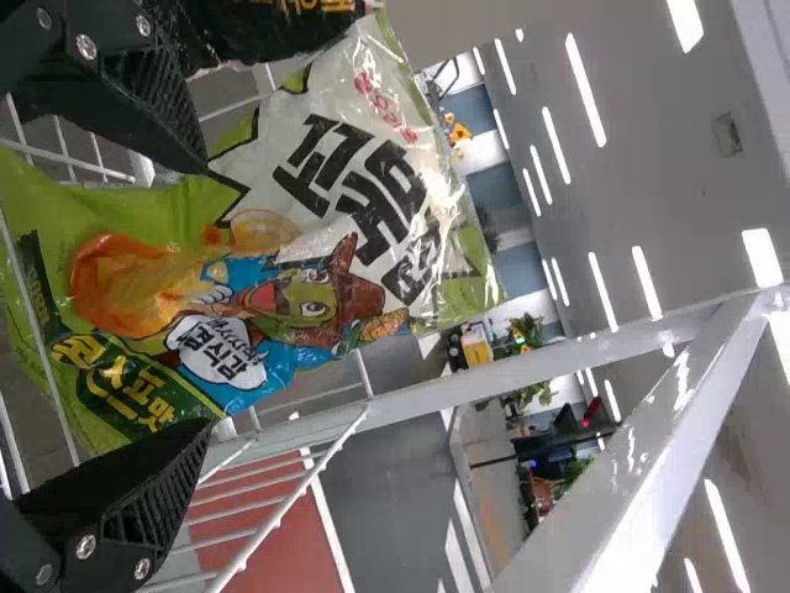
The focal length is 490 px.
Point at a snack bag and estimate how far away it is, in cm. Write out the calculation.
Location: (327, 237)
Endpoints: (36, 311), (451, 159)
Span in pixels = √((451 − 36)² + (311 − 159)²) = 442 px
Physical span ≈ 19.7 cm
Depth = focal length × physical span ÷ span in pixels = 490 × 19.7 ÷ 442 = 21.8 cm
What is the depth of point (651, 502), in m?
0.096
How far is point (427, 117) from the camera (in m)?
0.248
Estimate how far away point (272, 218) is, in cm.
22.5
